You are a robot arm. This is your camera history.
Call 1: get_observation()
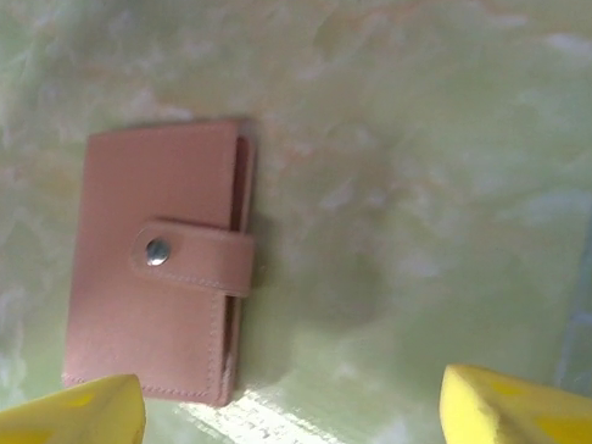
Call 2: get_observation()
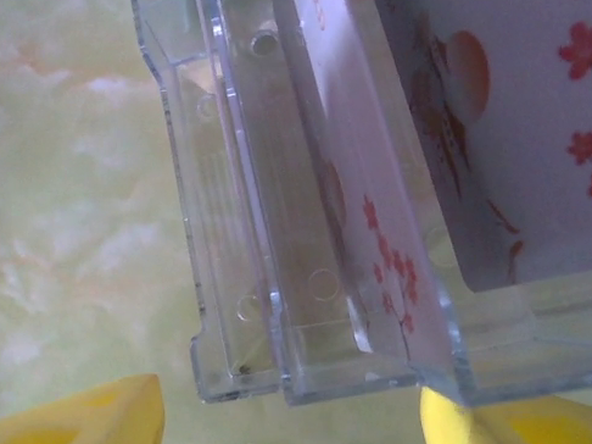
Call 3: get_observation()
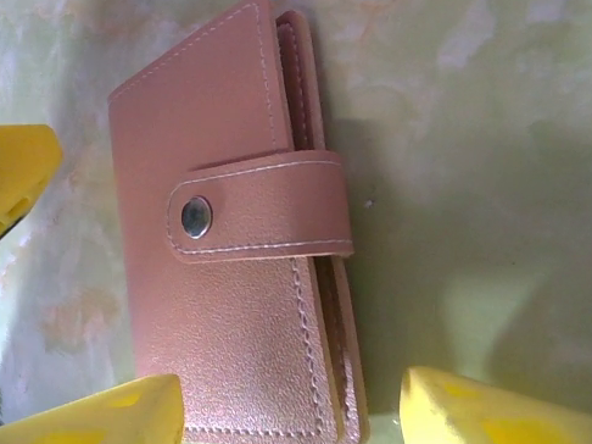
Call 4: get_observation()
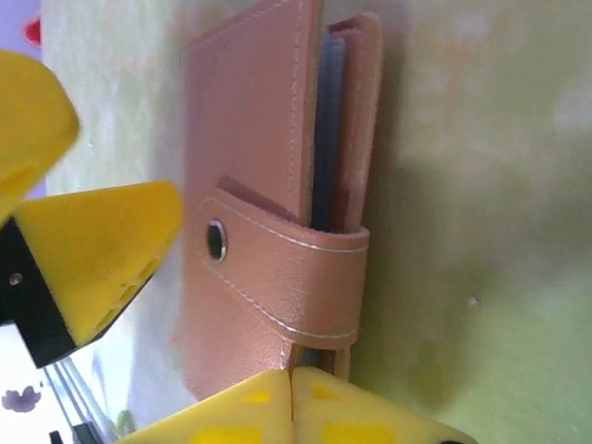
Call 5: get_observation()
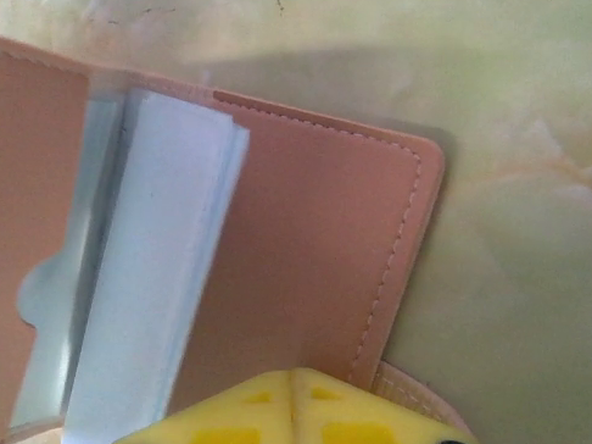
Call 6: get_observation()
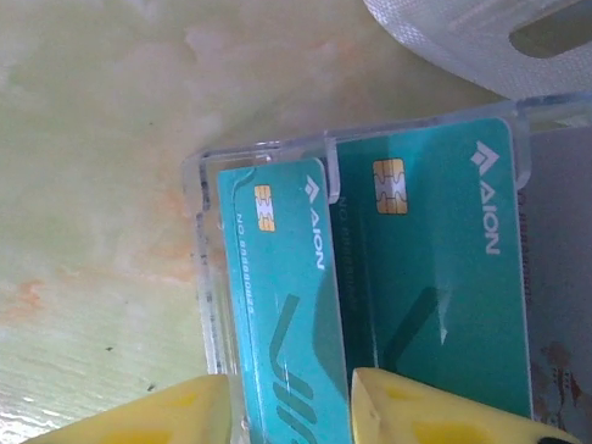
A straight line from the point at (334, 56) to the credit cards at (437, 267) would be 79 mm long.
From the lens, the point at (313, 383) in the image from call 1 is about 172 mm away.
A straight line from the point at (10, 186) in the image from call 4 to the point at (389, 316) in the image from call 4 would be 75 mm long.
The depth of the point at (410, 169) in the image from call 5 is 87 mm.
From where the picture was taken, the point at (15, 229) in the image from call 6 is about 130 mm away.
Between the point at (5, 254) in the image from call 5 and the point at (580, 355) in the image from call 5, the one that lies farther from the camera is the point at (5, 254) in the image from call 5.
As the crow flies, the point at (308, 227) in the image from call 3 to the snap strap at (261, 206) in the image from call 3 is 11 mm.
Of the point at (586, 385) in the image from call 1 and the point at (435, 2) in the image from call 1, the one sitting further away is the point at (435, 2) in the image from call 1.
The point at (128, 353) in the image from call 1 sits 179 mm from the camera.
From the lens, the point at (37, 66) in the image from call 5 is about 87 mm away.
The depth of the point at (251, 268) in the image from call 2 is 134 mm.
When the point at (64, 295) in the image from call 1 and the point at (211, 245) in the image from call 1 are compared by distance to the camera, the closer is the point at (211, 245) in the image from call 1.
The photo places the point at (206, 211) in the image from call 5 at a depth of 93 mm.
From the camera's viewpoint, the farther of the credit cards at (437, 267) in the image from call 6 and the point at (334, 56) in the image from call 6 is the point at (334, 56) in the image from call 6.
